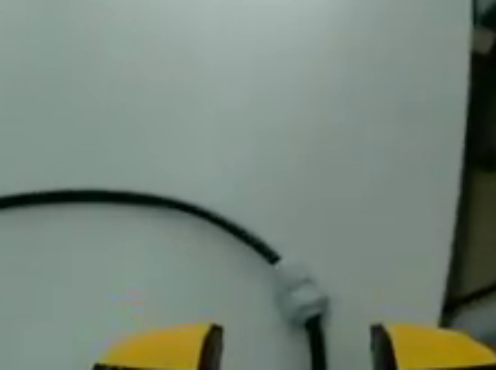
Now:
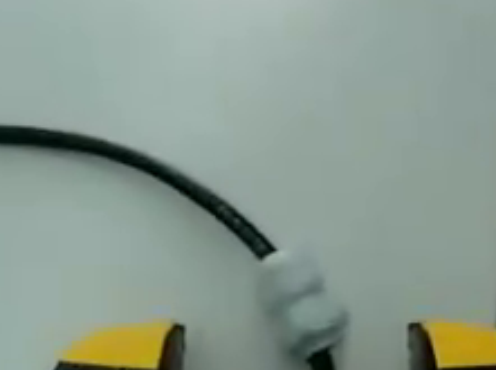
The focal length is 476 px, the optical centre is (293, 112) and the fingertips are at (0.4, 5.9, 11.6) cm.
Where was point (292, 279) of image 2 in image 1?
[292, 276]
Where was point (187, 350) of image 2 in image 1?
[224, 350]
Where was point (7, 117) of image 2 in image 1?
[78, 182]
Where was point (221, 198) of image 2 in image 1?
[242, 226]
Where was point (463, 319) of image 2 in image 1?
[421, 321]
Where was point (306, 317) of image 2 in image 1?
[301, 298]
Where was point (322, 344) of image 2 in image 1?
[313, 312]
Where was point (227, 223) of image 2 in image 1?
[249, 242]
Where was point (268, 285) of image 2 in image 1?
[276, 282]
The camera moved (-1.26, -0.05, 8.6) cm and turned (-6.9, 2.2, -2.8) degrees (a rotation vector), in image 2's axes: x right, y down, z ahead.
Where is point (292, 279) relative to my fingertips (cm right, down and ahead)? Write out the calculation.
In image 1: (292, 276)
Lens distortion: small
With the camera's turn undone = (292, 276) rotated by (6.9, -2.2, 2.8) degrees = (268, 214)
Shift in y = 214 − 279 = -65 px
Pixels from centre = 214 − 112 = 102 px
Depth = (focal length × move down − pixels from centre × move ahead) / shift = (476 × (-0.05) − 102 × 8.6) / (-65) = (-23.8 − 877.2) / (-65) = -901 / (-65) = 13.9 cm
Right of the camera ≈ 0.0 cm
Down from the camera ≈ 5.1 cm
Offset = (right, down, depth) − fingertips = (0.0, 5.1, 13.9) − (0.4, 5.9, 11.6) = (-0.4, -0.8, 2.3) cm
Is that point where the fingertips would close? no
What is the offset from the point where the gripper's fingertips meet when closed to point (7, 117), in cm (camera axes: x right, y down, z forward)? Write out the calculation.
In image 1: (78, 182)
Lens distortion: too large to triangulate
Estimated depth ≈ 15.8 cm
Right of the camera ≈ -10.9 cm
Down from the camera ≈ 0.2 cm
Offset = (right, down, depth) − fingertips = (-10.9, 0.2, 15.8) − (0.4, 5.9, 11.6) = (-11.3, -5.7, 4.2) cm
Is that point where the fingertips would close? no
